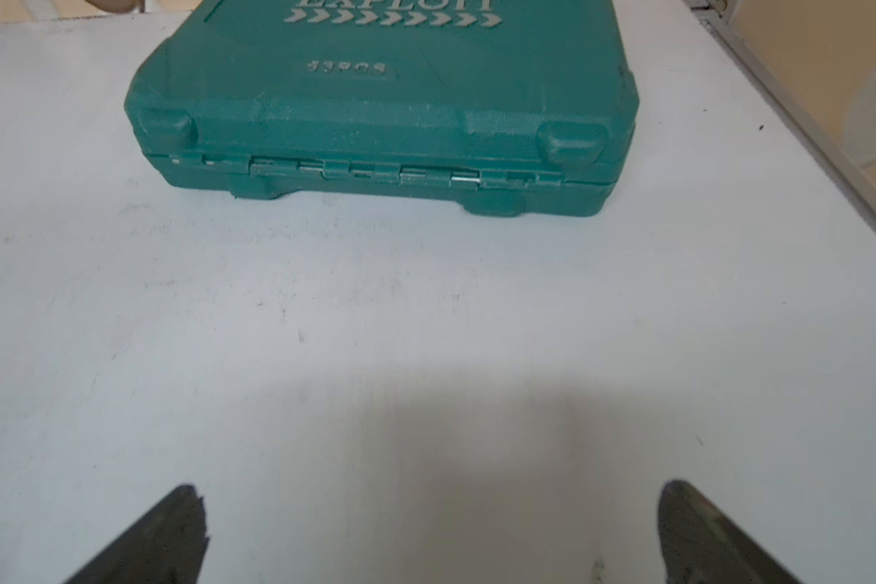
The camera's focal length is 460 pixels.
The axial distance from the jaws to the green tool case @ <442, 83> is 16cm.
In the tool frame, the up-or-down offset from the tool line to the green tool case @ <442, 83> is 6cm up.
